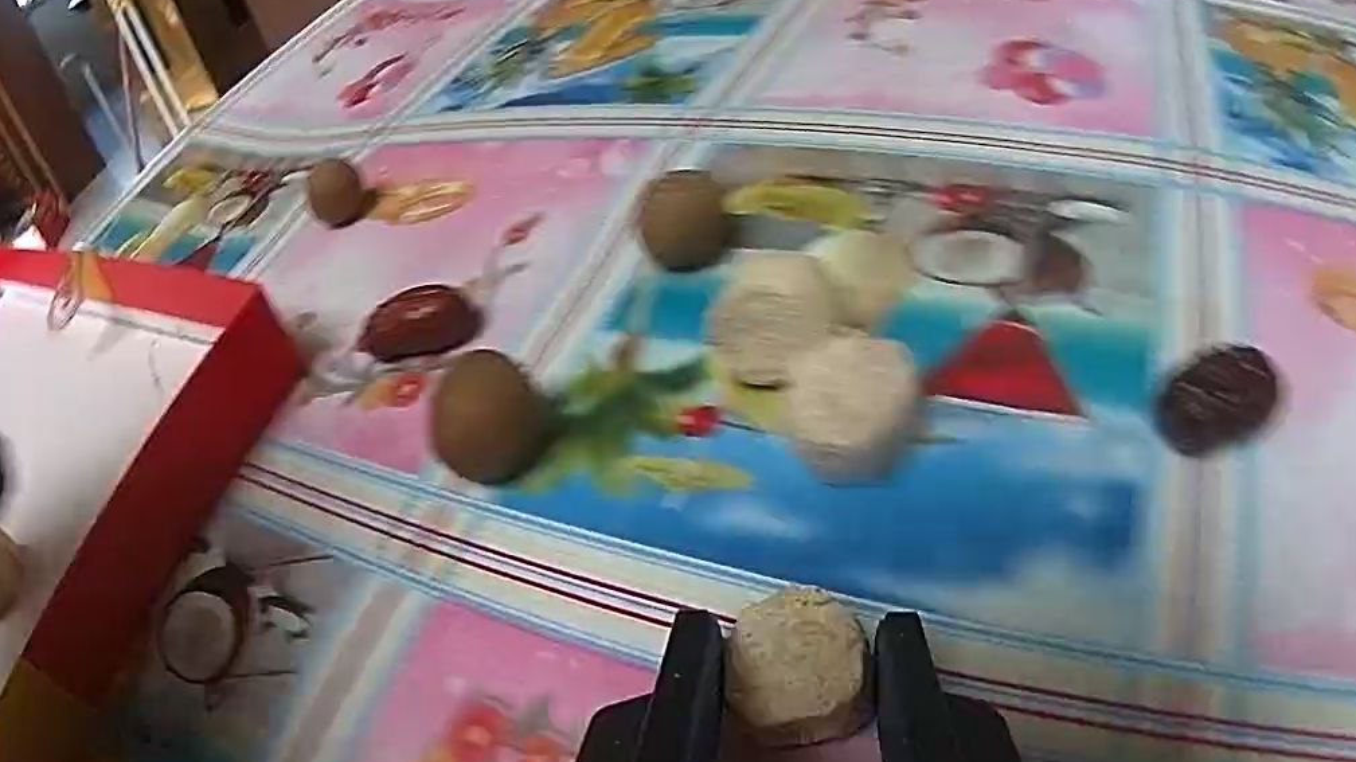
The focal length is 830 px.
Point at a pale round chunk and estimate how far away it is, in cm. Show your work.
Position in the image: (794, 655)
Edges: (788, 587), (803, 745)
Span in pixels = sqrt((803 - 788)^2 + (745 - 587)^2) = 159 px
Actual span: about 2.4 cm
Depth = focal length * actual span / span in pixels = 830 * 2.4 / 159 = 12.5 cm
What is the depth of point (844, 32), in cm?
27.2
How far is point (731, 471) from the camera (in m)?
0.158
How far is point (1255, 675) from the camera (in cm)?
11.6
